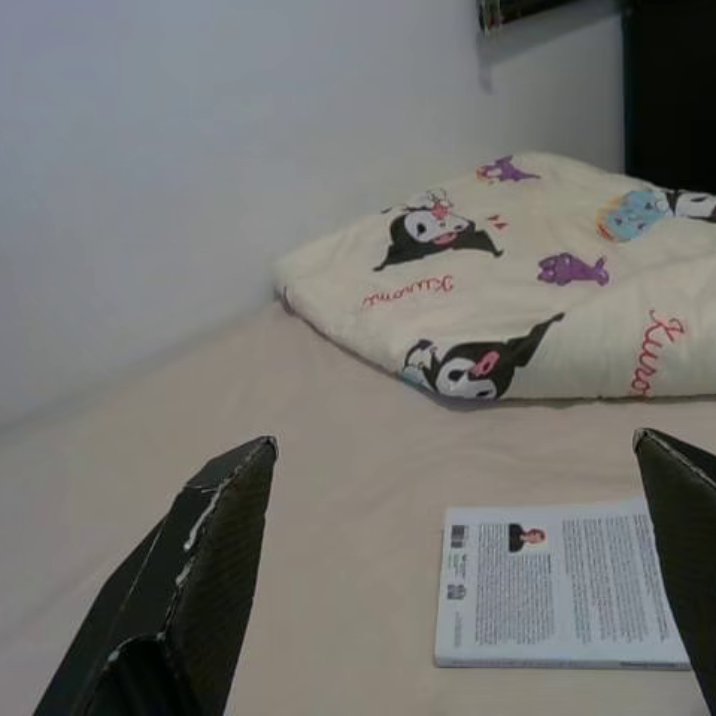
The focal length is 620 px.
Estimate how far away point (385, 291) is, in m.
0.977
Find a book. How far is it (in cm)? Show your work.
Position in the image: (555, 588)
Edge pixels: (561, 667), (563, 506)
Size in the image = sqrt((563 - 561)^2 + (667 - 506)^2) = 161 px
Physical size: about 14.6 cm
Distance = focal length * physical size / size in the image = 620 * 14.6 / 161 = 56.2 cm
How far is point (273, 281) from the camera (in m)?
1.088
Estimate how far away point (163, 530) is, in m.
0.081
